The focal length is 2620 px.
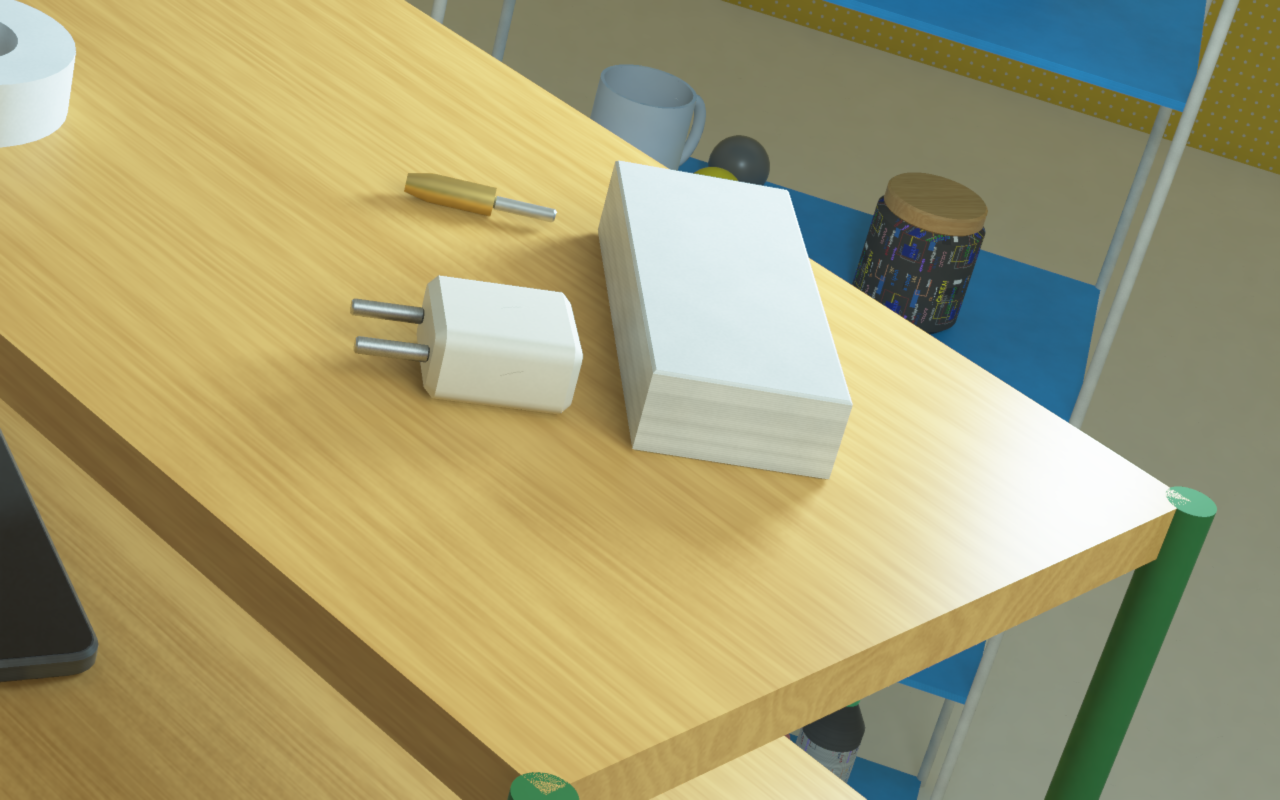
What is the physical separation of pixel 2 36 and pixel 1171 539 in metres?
0.353

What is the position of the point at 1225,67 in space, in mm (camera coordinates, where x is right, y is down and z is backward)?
(898, -510, -4016)

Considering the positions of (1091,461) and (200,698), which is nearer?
(1091,461)

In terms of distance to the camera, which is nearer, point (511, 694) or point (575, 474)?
point (511, 694)

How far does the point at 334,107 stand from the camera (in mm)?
785

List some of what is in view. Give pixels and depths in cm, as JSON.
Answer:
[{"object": "box", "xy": [719, 324], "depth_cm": 67.0}]

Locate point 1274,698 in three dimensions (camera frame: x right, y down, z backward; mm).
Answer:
(670, 315, -2763)

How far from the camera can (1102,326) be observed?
11.318 feet

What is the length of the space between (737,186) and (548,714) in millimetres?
237

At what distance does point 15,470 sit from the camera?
2.738ft

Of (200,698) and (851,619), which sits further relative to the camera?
(200,698)

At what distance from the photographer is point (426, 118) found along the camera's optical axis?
794mm

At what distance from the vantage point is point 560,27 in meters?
3.901

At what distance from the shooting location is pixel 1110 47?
1933 millimetres

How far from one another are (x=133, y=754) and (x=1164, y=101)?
128.2 cm

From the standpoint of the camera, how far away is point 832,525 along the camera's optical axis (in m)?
0.645

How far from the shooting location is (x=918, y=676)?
84.27 inches

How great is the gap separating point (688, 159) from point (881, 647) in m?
1.664
